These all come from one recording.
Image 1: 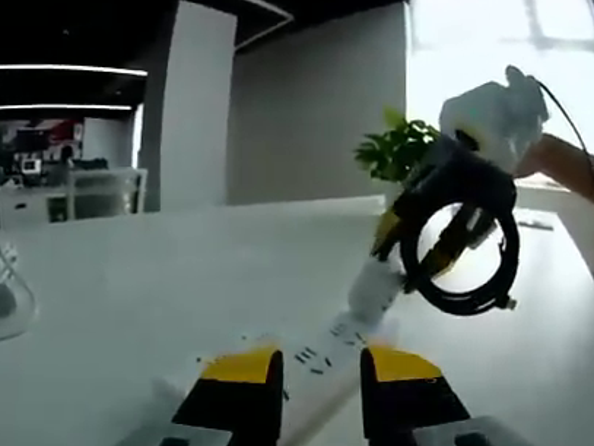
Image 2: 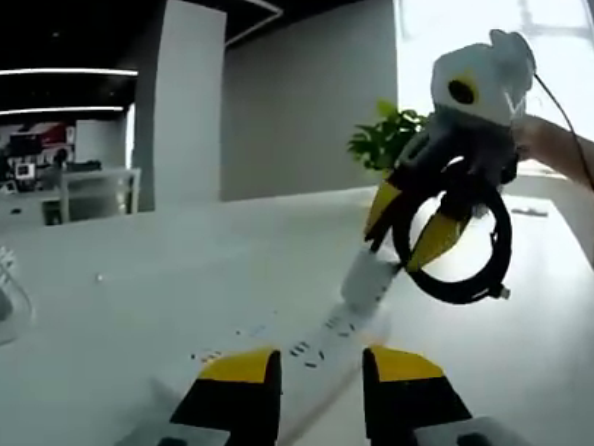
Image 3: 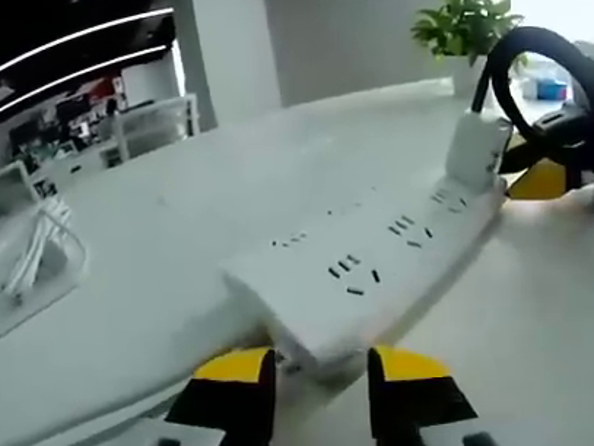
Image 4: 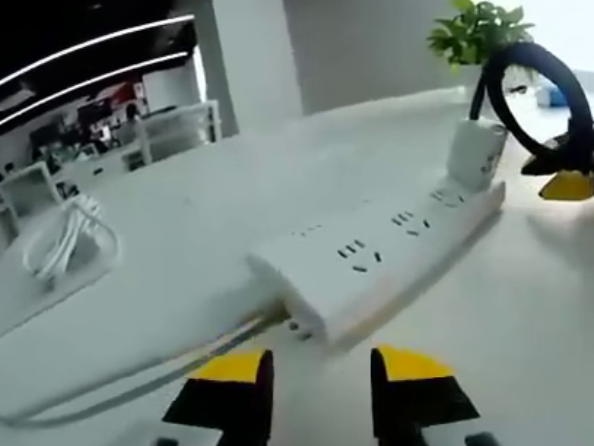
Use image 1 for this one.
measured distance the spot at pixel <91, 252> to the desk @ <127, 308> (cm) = 27.2
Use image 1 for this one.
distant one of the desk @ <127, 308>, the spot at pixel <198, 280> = spot at pixel <198, 280>
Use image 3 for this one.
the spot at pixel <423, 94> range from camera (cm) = 82.2
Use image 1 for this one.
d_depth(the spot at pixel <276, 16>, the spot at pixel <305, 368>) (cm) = 254.7
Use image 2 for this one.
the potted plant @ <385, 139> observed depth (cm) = 95.4
